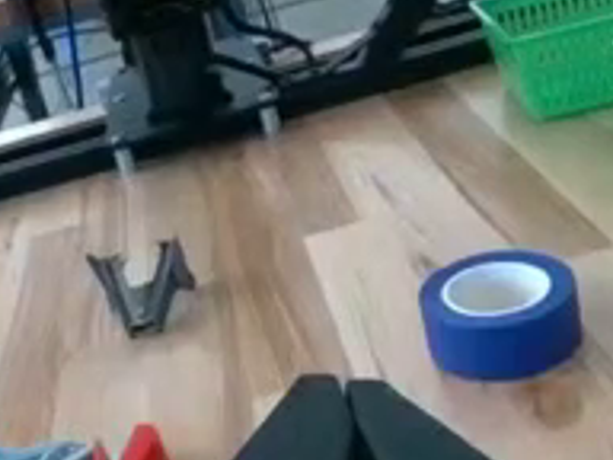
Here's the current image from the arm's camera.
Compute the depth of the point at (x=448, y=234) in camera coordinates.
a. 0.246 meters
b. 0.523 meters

b.

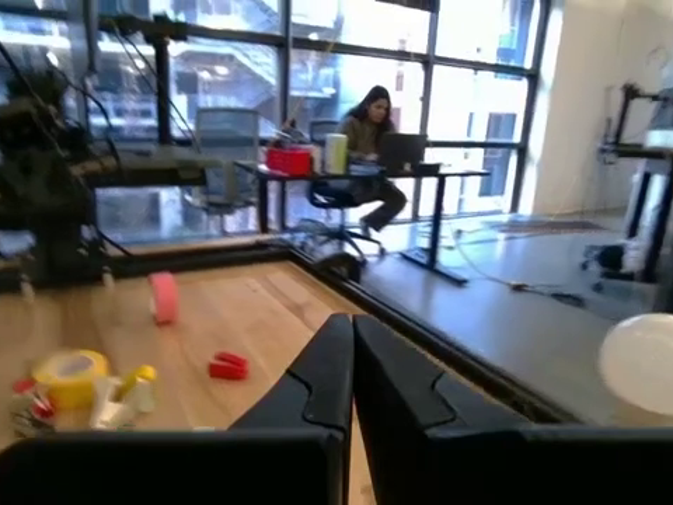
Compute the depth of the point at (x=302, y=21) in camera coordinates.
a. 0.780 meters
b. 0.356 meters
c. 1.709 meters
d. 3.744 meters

d.

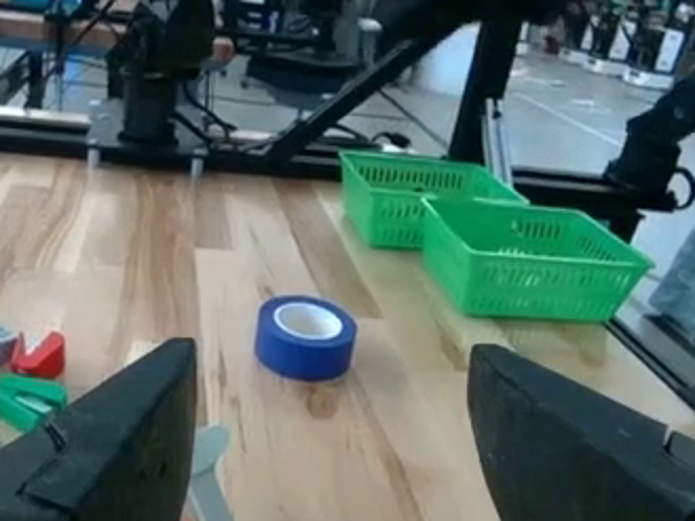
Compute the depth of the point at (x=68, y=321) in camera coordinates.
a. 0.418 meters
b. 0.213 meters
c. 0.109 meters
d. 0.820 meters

a.

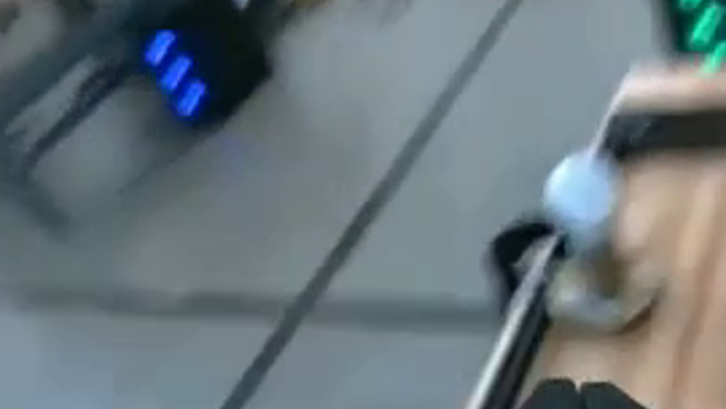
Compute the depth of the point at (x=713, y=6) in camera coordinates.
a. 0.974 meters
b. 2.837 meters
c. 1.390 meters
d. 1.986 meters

d.

